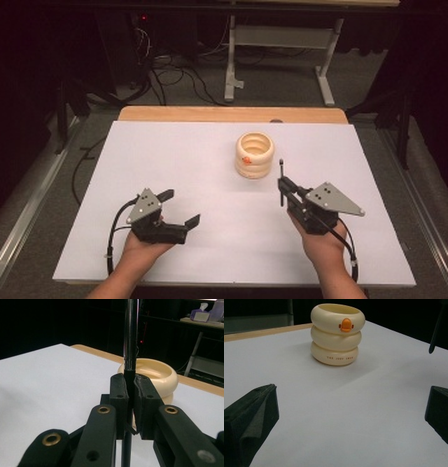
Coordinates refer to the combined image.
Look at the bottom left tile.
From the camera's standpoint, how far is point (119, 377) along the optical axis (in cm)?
10.9

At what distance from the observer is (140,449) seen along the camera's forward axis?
23.3 cm

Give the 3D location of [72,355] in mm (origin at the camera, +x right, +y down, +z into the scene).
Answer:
(-140, -96, 543)

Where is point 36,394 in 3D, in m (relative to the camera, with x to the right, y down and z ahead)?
(-0.166, 0.025, 0.339)

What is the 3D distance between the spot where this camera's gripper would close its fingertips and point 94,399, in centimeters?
23.0

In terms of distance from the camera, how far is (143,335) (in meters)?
1.964

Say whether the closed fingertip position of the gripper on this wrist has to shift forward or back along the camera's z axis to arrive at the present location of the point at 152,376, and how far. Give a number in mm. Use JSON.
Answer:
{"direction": "forward", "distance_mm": 172}

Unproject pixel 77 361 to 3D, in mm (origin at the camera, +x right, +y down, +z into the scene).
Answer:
(-113, -70, 503)

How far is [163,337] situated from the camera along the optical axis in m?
1.645

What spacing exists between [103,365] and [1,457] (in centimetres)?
34.1

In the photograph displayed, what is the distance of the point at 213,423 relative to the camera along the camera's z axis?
28.6 cm

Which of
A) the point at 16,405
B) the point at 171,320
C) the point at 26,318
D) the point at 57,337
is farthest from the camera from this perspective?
the point at 57,337

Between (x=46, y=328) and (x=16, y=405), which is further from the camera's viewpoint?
(x=46, y=328)

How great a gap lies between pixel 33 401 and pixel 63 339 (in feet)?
4.211

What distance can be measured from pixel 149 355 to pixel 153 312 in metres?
0.501

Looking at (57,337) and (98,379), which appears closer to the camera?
(98,379)

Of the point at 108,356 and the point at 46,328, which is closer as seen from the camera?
the point at 108,356

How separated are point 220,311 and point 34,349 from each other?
56.43 inches

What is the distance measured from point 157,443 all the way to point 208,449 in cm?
2.9

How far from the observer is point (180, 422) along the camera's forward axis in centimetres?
6.4

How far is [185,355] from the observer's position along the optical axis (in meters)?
1.596

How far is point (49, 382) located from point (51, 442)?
0.355 metres

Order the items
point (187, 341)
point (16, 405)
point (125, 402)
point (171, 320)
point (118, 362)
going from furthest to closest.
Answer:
point (187, 341), point (171, 320), point (118, 362), point (16, 405), point (125, 402)

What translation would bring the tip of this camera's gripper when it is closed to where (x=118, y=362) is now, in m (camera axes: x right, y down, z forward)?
(0.013, -0.084, 0.446)

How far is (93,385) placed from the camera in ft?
1.263

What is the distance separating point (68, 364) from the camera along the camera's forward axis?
1.580 feet

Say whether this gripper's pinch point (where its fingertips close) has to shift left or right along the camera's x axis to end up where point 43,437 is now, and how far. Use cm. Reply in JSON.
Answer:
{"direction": "left", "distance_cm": 3.9}
